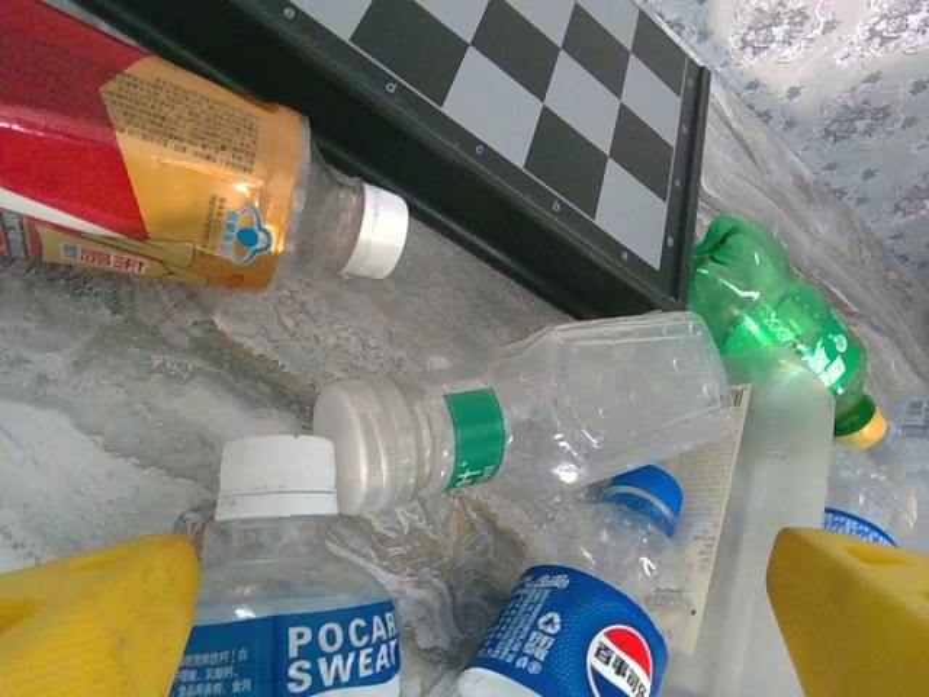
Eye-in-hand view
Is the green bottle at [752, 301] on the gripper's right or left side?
right
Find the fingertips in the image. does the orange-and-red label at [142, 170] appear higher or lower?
higher
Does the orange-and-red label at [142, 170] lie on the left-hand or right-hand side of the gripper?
left
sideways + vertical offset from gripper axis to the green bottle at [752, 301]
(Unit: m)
0.137 m to the right / 0.029 m down
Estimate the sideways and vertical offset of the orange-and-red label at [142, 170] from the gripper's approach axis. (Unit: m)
0.082 m to the left / 0.052 m up
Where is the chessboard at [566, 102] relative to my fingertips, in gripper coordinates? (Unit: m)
0.039 m to the right / 0.062 m up / 0.211 m forward
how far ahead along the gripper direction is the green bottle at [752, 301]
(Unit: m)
0.200 m
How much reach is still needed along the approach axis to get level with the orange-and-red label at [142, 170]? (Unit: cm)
7.2 cm
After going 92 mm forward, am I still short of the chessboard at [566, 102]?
yes
